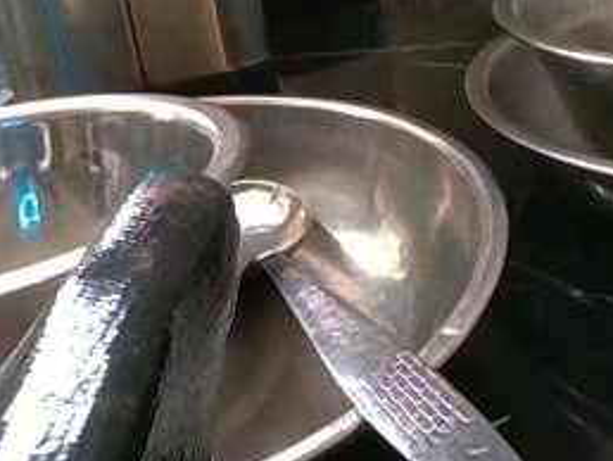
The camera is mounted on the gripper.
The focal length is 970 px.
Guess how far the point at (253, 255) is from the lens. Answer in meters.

The camera is 0.206 m from the point at (253, 255).

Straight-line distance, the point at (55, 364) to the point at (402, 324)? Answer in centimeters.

roughly 13.4 cm

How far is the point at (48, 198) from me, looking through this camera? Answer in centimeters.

I'd estimate 24.4 cm.

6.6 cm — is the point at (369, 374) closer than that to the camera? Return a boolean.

false

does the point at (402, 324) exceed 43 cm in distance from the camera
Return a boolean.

false

